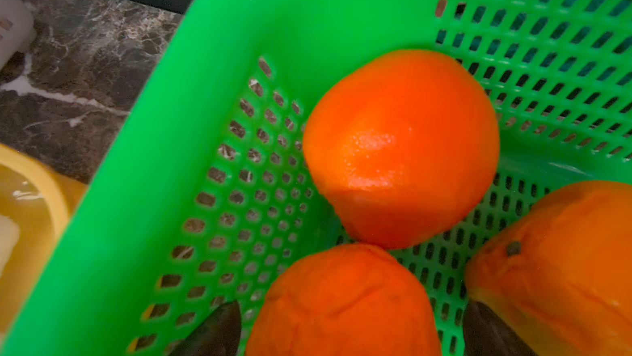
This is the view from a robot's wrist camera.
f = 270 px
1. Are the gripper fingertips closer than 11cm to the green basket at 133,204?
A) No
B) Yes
B
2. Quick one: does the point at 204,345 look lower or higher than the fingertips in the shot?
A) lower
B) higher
A
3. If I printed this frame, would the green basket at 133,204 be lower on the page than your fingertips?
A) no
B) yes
A
